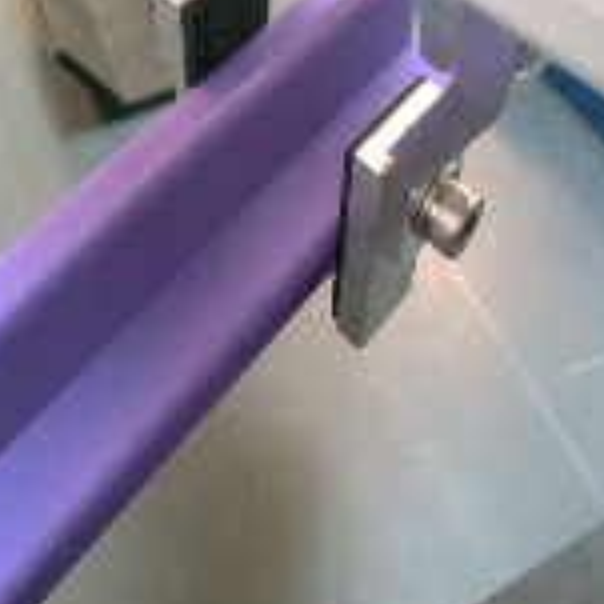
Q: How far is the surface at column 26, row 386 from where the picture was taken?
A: It's about 106 mm away.
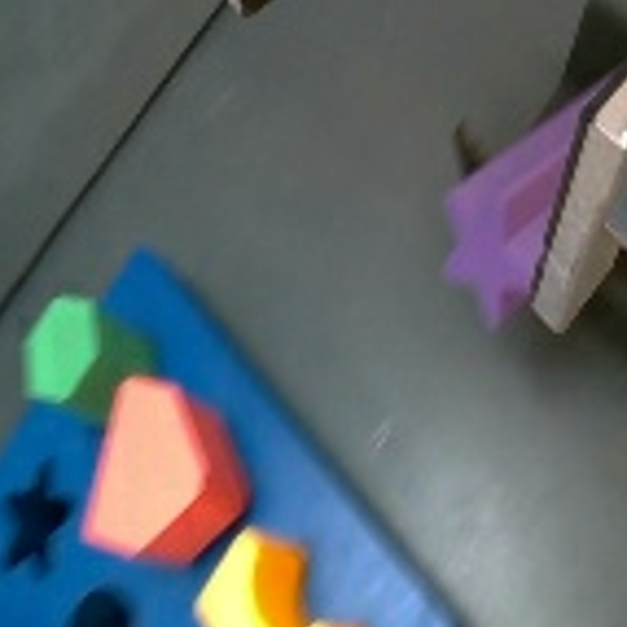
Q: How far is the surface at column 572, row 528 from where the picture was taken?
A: It's about 323 mm away.
